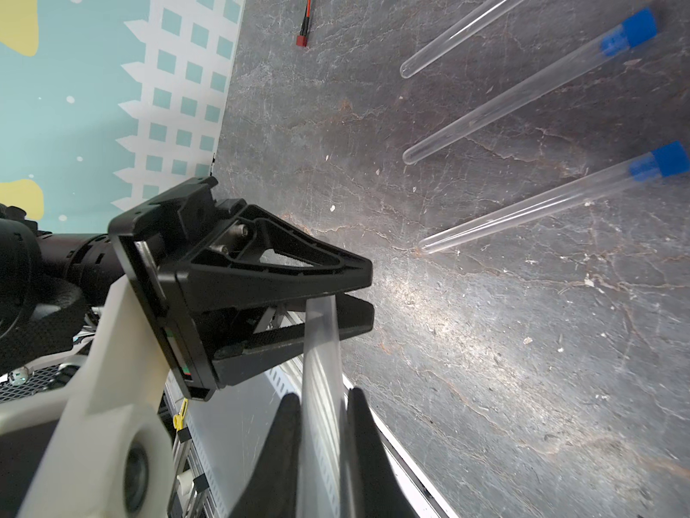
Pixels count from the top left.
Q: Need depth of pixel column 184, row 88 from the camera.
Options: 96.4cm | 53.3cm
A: 53.3cm
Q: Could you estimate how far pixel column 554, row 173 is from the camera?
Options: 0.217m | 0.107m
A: 0.217m
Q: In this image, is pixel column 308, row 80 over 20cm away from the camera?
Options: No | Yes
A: Yes
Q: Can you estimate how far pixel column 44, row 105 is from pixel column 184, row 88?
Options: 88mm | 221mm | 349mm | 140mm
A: 221mm
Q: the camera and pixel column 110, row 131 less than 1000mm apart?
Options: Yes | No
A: Yes
